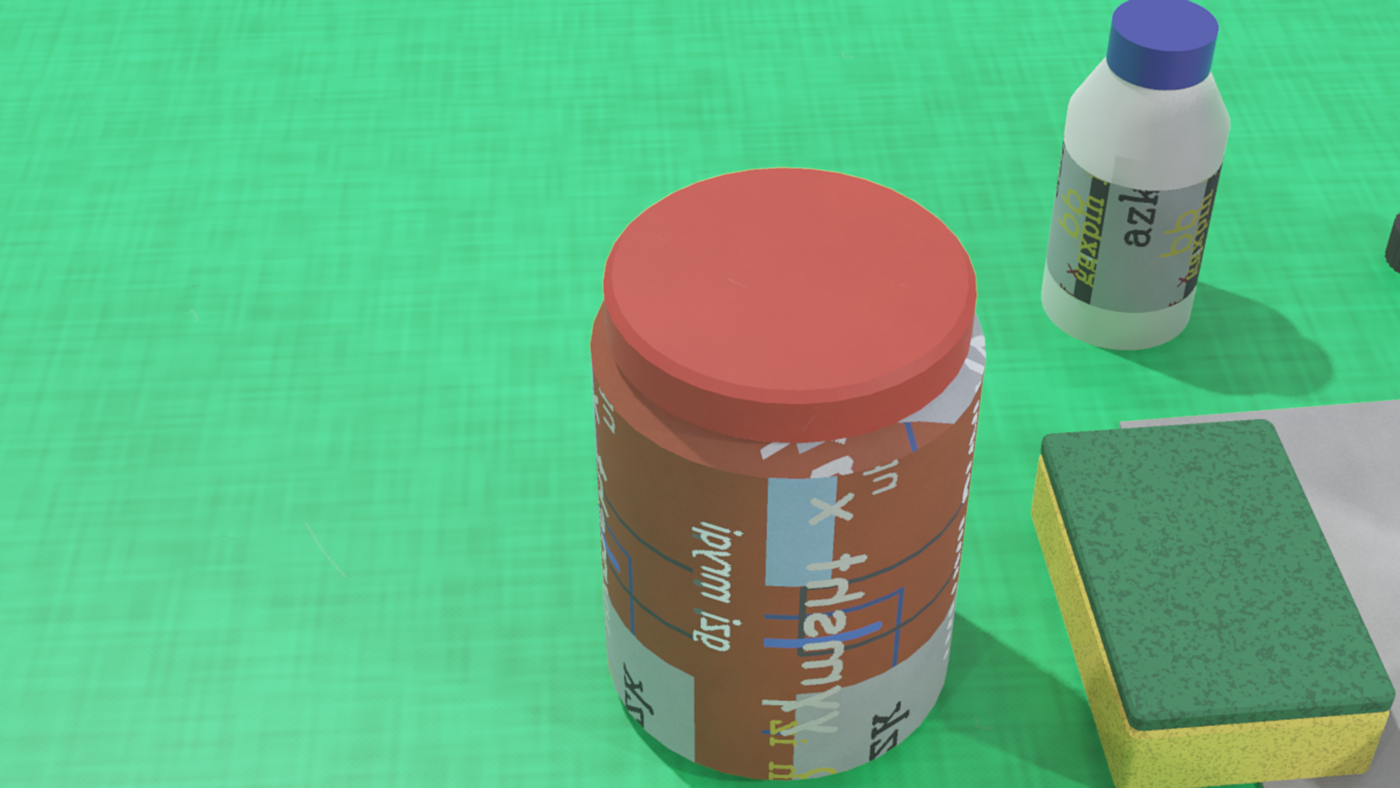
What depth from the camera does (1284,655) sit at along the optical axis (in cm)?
47.6

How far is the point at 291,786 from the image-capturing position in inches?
19.23

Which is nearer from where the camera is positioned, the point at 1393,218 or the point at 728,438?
the point at 728,438

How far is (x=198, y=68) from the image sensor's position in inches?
28.77

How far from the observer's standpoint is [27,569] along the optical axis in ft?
1.782

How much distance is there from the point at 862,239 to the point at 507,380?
0.188m

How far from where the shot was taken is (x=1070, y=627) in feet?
1.695

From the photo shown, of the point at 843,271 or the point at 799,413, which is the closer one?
the point at 799,413

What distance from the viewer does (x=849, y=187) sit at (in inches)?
17.93

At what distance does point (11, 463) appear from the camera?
0.574 m

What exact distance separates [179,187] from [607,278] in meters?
0.293

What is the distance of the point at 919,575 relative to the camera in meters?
0.450

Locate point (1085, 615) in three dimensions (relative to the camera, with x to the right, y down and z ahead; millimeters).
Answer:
(98, 56, 500)

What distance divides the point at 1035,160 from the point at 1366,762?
0.269m

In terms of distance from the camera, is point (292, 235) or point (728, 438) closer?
point (728, 438)

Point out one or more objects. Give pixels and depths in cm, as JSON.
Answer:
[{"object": "sponge", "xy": [1206, 607], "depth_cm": 48.8}]

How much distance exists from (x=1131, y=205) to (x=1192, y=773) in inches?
6.90

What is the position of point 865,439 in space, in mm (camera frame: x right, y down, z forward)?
(35, 10, 415)
